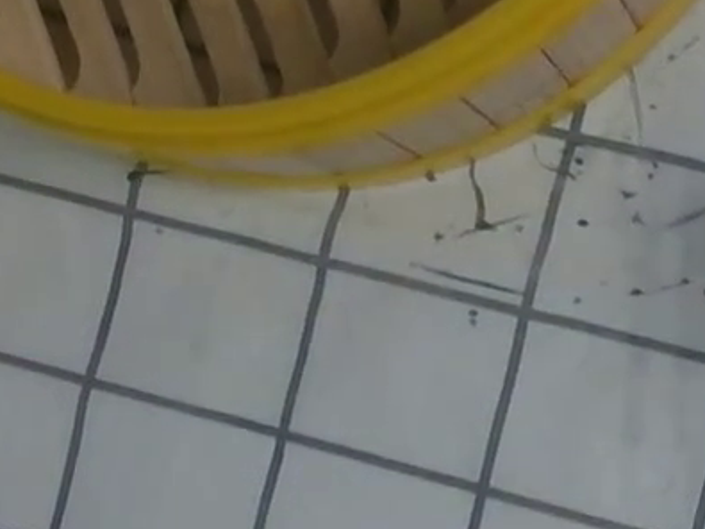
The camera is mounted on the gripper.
1. At what distance from the camera does the point at [9, 326] appear (cm)?
39.6 centimetres
2. Would you say the point at [695, 188] sits under 70 centimetres away from the camera?
yes
3. Taking 70 centimetres as the threshold, is the point at [575, 181] beyond it from the camera?
no
4. how far away is the point at [613, 97] from the camera in this shot
Report lengths in cm.
35.5 centimetres
5. How far is the point at [345, 406] from where the picture was taken (cm)?
36.7 centimetres
6. How far back from the lens is the point at [563, 283] (cm)?
35.4 centimetres
7. Estimate how far from the lens the point at [65, 424] is. Report lengths in cm.
38.9 centimetres
